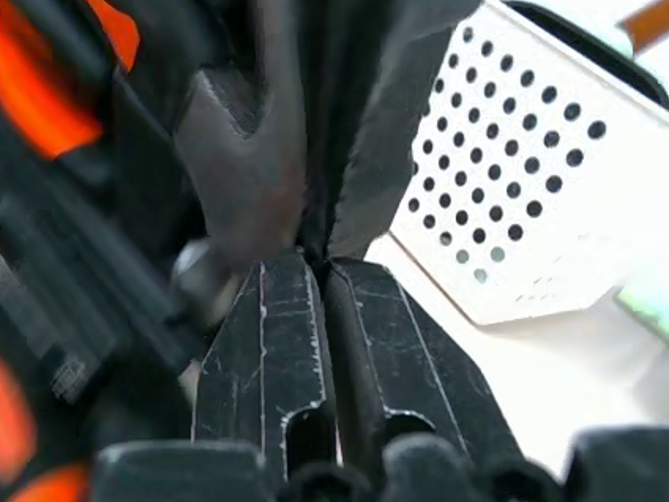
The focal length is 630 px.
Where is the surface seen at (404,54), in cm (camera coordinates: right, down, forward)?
(1.1, -3.0, 9.8)

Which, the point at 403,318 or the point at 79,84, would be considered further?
the point at 79,84

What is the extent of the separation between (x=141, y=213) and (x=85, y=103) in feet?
0.136

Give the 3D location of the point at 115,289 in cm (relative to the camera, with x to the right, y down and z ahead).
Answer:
(-5.7, 1.0, 15.8)

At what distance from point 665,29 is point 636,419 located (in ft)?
0.846

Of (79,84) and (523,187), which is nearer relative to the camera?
(79,84)

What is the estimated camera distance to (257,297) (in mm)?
91

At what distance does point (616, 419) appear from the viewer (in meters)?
0.360

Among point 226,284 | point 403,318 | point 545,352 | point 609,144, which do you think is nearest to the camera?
point 403,318

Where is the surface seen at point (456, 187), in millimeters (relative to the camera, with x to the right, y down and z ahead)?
(62, -33, 329)

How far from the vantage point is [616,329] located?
0.485 metres

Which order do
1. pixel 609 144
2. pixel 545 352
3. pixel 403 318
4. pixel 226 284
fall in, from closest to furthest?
pixel 403 318 → pixel 226 284 → pixel 609 144 → pixel 545 352

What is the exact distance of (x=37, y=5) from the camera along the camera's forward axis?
0.550ft

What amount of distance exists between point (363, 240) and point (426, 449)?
2.44 inches

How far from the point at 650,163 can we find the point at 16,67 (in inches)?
10.22

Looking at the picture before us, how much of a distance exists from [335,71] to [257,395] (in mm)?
55

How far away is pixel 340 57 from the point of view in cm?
9.8

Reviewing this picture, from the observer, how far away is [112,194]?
170 millimetres

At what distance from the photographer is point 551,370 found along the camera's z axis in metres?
0.364

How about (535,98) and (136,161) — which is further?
(535,98)

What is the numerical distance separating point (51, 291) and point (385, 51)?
106mm

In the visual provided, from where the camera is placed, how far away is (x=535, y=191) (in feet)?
0.988

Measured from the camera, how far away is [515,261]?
309 mm
